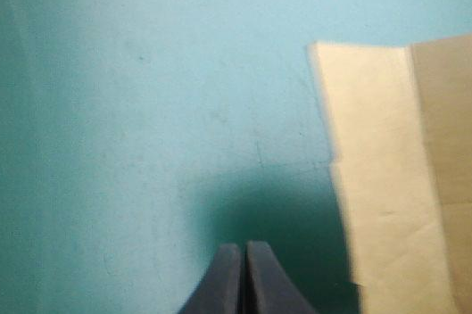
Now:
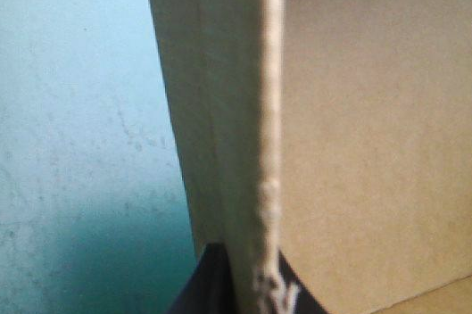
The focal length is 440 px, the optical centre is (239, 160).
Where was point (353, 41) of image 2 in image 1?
out of view
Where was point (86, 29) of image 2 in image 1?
[372, 27]
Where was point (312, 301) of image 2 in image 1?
on the gripper
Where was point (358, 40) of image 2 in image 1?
out of view
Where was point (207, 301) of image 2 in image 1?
on the gripper
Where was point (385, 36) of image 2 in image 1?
out of view
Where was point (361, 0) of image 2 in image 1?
out of view
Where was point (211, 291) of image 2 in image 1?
on the gripper
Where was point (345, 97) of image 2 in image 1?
out of view
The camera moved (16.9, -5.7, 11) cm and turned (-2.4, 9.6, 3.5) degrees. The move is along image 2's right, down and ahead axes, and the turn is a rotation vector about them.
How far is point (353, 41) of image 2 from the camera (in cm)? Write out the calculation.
Match in image 1: out of view, so can't triangulate
Depth by eye ≈ 18.4 cm
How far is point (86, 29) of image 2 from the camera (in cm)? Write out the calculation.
Match in image 1: (372, 27)
Lens distortion: small
With the camera's turn undone = (372, 27) rotated by (2.4, -9.6, -3.5) degrees = (287, 6)
Parallax in x = 287 - 86 = 201 px
Pixels from centre = 287 - 239 = 48 px
Depth = (focal length · move right - pixels from centre · move ahead) / parallax = (440 · 16.9 - 48 · 11) / 201 = (7436 - 528) / 201 = 6908 / 201 = 34.4 cm
